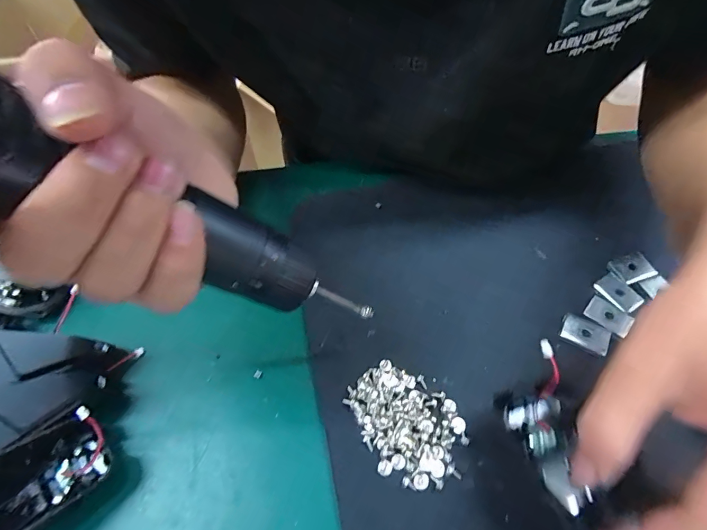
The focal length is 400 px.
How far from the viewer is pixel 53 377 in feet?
0.715

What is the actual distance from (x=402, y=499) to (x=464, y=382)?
7.7cm

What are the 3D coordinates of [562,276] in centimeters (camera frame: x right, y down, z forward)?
(15.2, 0.9, 28.8)

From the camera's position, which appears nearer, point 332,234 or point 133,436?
point 133,436

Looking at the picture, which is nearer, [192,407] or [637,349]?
[637,349]

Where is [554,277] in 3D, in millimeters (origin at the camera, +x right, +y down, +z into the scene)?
(146, 9, 289)

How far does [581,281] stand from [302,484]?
230 millimetres

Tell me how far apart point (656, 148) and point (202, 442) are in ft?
1.126

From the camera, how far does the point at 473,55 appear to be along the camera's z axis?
0.735 ft

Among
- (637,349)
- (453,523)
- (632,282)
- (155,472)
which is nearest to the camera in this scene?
(637,349)

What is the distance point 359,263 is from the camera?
12.41 inches

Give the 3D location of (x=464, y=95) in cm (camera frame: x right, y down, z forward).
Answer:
(6.8, -10.4, 24.4)

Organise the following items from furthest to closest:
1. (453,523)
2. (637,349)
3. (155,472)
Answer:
(155,472), (453,523), (637,349)

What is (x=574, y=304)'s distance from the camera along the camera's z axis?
0.276 metres

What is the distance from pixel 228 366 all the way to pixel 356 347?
3.33 inches

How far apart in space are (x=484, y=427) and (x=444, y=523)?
0.056 metres

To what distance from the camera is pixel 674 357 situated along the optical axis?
157 mm

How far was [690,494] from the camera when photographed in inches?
5.60

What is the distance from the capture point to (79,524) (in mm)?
214

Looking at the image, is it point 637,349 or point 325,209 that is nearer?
point 637,349

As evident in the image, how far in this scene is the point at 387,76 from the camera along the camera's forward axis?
9.75 inches

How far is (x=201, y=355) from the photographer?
267 millimetres

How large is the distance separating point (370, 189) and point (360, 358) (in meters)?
0.145
